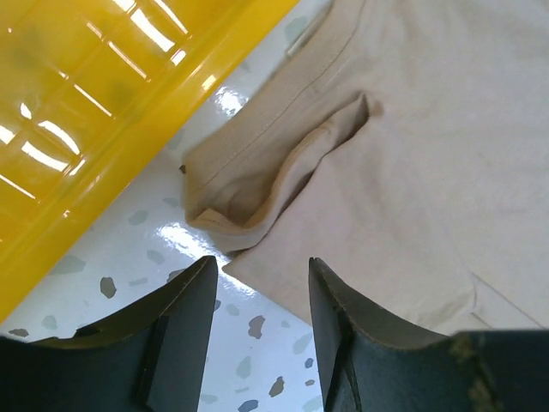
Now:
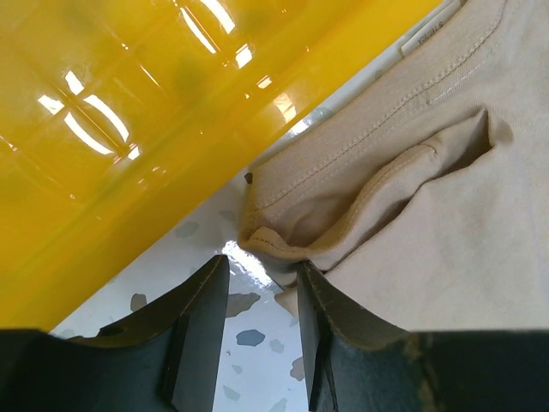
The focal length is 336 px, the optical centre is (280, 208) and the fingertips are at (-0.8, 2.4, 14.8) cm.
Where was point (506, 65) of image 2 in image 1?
[371, 57]
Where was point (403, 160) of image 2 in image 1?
[306, 142]
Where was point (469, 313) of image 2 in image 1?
[389, 260]
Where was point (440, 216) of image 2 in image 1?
[342, 180]
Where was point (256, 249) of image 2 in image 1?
[204, 227]
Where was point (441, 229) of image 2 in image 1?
[346, 191]
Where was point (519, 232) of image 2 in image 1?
[408, 186]
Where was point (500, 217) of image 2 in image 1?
[390, 175]
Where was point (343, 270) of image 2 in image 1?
[274, 236]
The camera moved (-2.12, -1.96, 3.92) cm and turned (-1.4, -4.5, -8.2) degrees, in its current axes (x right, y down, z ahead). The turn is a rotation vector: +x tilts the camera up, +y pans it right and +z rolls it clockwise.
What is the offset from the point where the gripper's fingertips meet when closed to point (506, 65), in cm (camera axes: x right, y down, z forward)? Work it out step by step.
Same point in image 1: (371, 57)
Lens distortion: small
With the camera's turn undone = (371, 57) rotated by (1.4, 4.5, 8.2) degrees = (423, 60)
Disparity in x = 423 - 506 = -83 px
Pixels from centre = 423 - 280 = 143 px
Depth = (focal length × move right - pixels from centre × move ahead) / disparity = (336 × (-2.12) - 143 × 3.92) / (-83) = (-712.32 - 560.56) / (-83) = -1272.88 / (-83) = 15.3 cm
Right of the camera ≈ 10.5 cm
Down from the camera ≈ -6.6 cm
From the fingertips = (right, down, depth) - fingertips = (10.5, -6.6, 15.3) - (-0.8, 2.4, 14.8) = (11.3, -9.0, 0.5) cm
If I closed now, would that point be between the fingertips? no
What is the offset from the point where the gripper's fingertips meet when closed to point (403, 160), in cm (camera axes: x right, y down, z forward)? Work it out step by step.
Same point in image 1: (306, 142)
Lens distortion: small
With the camera's turn undone = (306, 142) rotated by (1.4, 4.5, 8.2) degrees = (343, 139)
Disparity in x = 343 - 403 = -60 px
Pixels from centre = 343 - 280 = 63 px
Depth = (focal length × move right - pixels from centre × move ahead) / disparity = (336 × (-2.12) - 63 × 3.92) / (-60) = (-712.32 - 246.96) / (-60) = -959.28 / (-60) = 16.0 cm
Right of the camera = (x - centre x) × depth / focal length = (403 - 280) × 16.0 / 336 = 5.9 cm
Down from the camera = (y - centre y) × depth / focal length = (160 - 208) × 16.0 / 336 = -2.3 cm
From the fingertips = (right, down, depth) - fingertips = (5.9, -2.3, 16.0) - (-0.8, 2.4, 14.8) = (6.7, -4.7, 1.2) cm
If I closed now, would that point be between the fingertips? no
